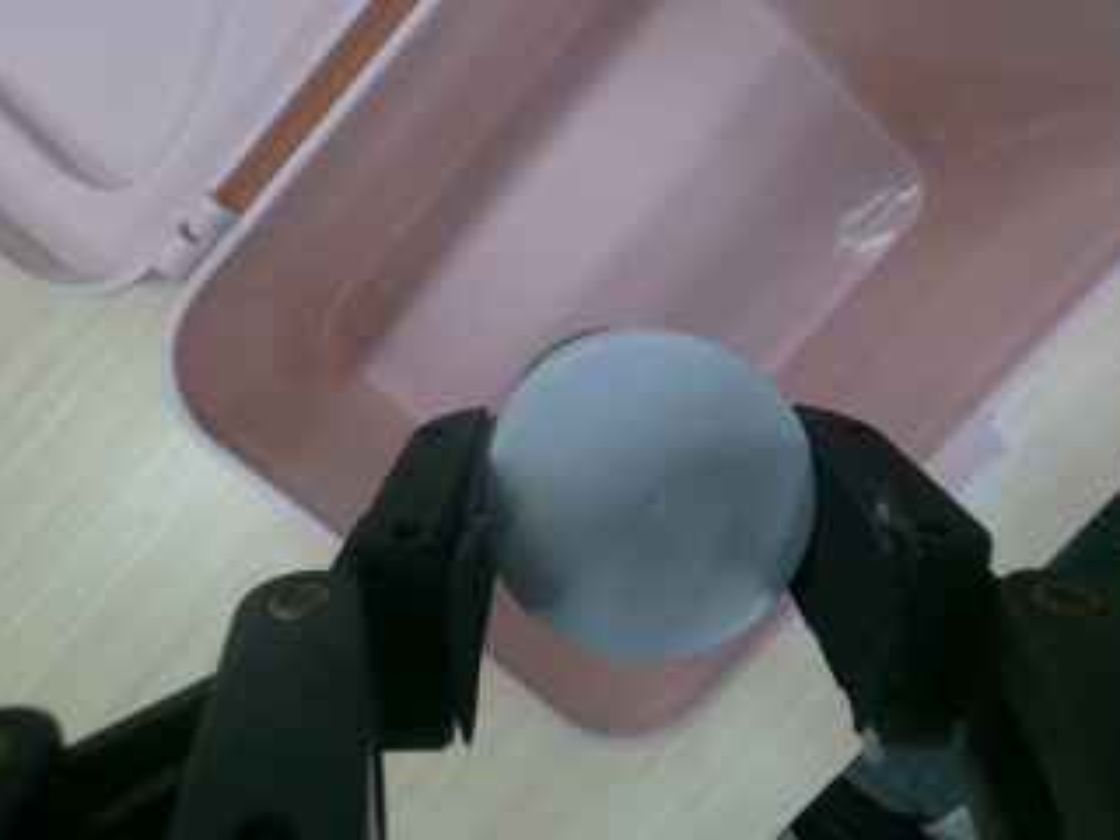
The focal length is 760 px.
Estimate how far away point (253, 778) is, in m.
0.049
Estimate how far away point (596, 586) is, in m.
0.085
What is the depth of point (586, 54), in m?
0.279
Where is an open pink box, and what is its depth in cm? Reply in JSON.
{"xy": [1055, 316], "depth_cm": 18.4}
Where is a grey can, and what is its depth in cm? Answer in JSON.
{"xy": [649, 491], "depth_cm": 8.4}
